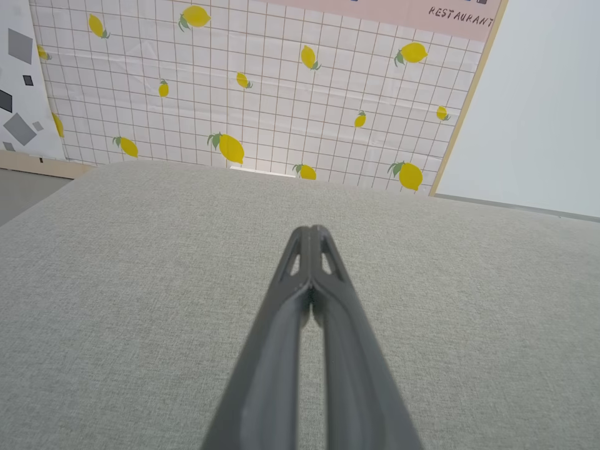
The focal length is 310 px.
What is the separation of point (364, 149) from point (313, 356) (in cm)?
81.7

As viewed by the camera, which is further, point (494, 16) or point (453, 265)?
point (494, 16)

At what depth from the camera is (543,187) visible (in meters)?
1.142

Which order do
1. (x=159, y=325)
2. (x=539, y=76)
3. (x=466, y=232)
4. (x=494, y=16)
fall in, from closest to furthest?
(x=159, y=325) → (x=466, y=232) → (x=494, y=16) → (x=539, y=76)

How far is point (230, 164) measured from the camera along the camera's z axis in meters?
0.980

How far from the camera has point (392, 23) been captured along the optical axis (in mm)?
766

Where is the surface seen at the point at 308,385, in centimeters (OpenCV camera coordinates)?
(0.6, 10.7, 20.4)

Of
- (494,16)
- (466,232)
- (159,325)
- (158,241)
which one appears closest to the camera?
(159,325)

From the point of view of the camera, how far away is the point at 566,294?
1.027 feet

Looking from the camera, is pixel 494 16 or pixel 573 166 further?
pixel 573 166

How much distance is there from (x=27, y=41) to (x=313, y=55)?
2.639 feet

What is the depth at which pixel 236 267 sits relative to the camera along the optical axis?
0.288 metres

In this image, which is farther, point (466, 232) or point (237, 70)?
point (237, 70)

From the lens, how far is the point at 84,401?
18.5cm

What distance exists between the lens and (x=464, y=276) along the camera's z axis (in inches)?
12.39

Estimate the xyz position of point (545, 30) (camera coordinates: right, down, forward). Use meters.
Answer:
(0.727, -0.576, 0.850)

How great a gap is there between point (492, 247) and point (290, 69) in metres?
0.700

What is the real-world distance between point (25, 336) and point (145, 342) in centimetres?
8.6

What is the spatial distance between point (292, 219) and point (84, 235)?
0.219 m

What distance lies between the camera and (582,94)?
94.7cm

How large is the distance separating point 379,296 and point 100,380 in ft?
0.722

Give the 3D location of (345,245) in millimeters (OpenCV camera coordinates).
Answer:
(50, 21, 331)

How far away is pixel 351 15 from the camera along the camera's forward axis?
2.490ft
